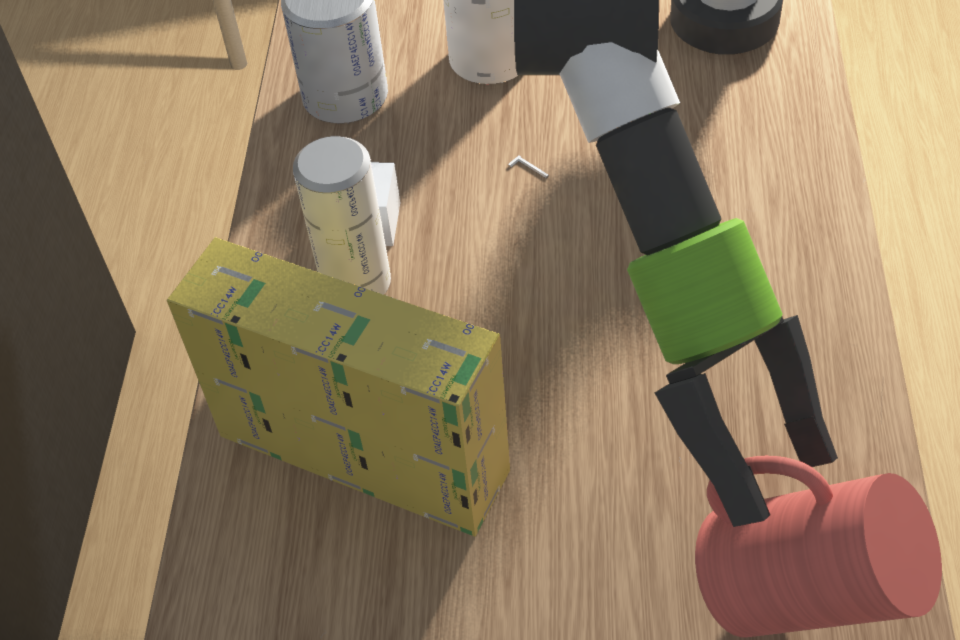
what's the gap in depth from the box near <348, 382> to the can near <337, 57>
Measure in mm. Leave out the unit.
270
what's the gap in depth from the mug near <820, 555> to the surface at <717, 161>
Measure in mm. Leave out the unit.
341
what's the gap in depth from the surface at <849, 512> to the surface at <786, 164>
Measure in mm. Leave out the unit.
340
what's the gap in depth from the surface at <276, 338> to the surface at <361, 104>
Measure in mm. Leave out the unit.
316
